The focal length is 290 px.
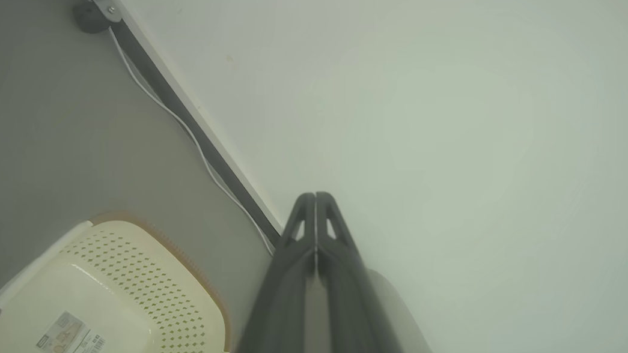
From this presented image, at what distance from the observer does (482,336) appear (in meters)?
1.07

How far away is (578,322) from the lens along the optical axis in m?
0.94

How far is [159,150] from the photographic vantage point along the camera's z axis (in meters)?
0.68

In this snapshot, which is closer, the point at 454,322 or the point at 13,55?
the point at 13,55

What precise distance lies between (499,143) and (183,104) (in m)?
0.76

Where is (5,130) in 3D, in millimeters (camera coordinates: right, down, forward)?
(-470, -70, 432)

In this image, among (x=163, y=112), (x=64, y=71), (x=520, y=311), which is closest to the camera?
(x=64, y=71)

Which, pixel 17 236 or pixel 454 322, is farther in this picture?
pixel 454 322

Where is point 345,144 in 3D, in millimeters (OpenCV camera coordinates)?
(80, -80, 734)

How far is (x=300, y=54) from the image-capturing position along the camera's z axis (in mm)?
635

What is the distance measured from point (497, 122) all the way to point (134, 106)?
81.6 cm

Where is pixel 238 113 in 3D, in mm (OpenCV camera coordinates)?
(-188, -158, 738)

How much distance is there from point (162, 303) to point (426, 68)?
678mm

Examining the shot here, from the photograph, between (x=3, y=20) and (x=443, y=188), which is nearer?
(x=3, y=20)

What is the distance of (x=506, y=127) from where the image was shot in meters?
0.64

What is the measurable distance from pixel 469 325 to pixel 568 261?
1.389 ft

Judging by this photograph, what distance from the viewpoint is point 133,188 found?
595 millimetres

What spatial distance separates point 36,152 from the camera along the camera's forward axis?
0.46m

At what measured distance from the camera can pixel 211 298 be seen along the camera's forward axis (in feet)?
1.59

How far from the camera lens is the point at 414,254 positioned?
0.90 metres

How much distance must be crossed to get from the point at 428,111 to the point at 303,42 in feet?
1.02

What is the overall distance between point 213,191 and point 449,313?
3.010 ft

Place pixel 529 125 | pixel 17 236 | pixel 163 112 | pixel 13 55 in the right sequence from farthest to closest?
pixel 163 112, pixel 529 125, pixel 13 55, pixel 17 236
